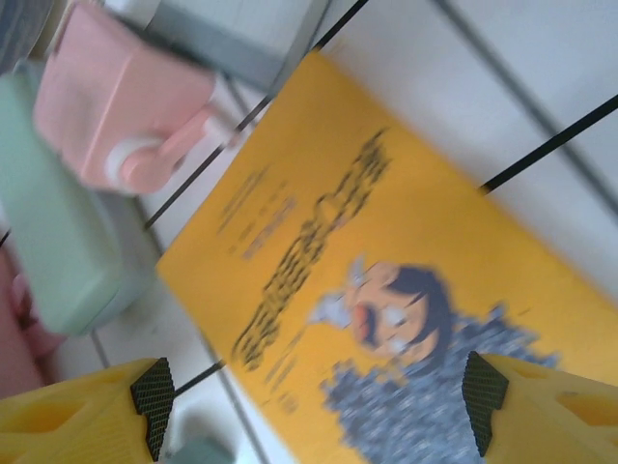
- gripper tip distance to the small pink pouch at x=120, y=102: 6 inches.
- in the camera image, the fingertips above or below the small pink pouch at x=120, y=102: Below.
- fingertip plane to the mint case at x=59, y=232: 5 inches.
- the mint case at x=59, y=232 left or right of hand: Left.
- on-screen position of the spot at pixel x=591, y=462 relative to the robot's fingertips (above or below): Below.
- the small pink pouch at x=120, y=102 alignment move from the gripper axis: Left by 4 inches and up by 2 inches.
